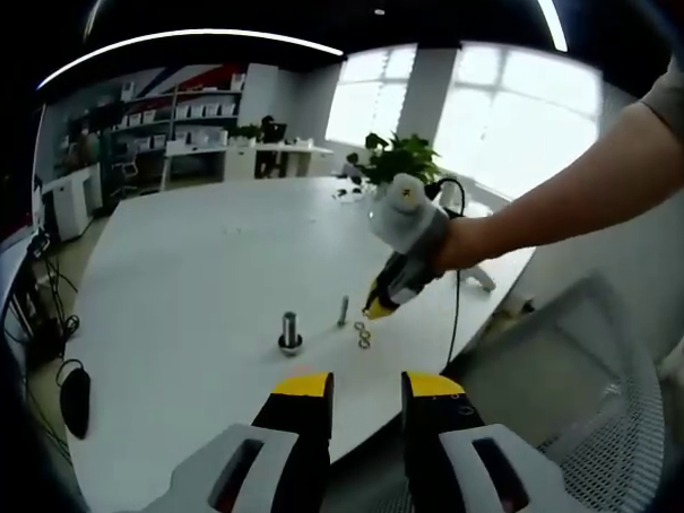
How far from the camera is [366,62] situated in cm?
313.7

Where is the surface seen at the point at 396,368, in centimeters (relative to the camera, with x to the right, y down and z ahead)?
(7.9, 16.8, 32.5)

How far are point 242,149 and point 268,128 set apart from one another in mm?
1088

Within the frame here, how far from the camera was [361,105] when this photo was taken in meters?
3.465

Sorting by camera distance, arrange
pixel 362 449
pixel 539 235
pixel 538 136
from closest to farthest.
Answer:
pixel 539 235, pixel 362 449, pixel 538 136

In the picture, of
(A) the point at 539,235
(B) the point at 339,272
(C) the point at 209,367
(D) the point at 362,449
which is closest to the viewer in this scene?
(A) the point at 539,235

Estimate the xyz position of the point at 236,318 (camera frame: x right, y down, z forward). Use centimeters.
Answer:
(-17.6, 9.9, 36.2)

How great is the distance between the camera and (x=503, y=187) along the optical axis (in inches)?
82.77

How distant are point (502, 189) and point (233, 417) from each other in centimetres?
282.5

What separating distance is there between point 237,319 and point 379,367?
23.8 cm

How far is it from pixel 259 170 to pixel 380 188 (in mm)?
3470

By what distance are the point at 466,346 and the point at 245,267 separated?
47.8 centimetres

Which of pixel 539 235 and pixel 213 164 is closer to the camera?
pixel 539 235

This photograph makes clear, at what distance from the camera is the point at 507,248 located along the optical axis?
0.699 feet

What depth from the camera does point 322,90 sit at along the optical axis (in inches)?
158.95

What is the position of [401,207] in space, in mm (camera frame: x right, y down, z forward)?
(57, -47, 221)

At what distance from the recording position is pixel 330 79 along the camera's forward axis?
150.12 inches

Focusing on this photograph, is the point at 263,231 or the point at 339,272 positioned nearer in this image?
the point at 339,272

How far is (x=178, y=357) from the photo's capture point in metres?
0.266

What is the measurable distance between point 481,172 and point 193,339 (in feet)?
9.396

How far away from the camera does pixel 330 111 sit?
158.24 inches

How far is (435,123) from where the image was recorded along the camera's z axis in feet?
7.832

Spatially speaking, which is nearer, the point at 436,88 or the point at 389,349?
the point at 389,349
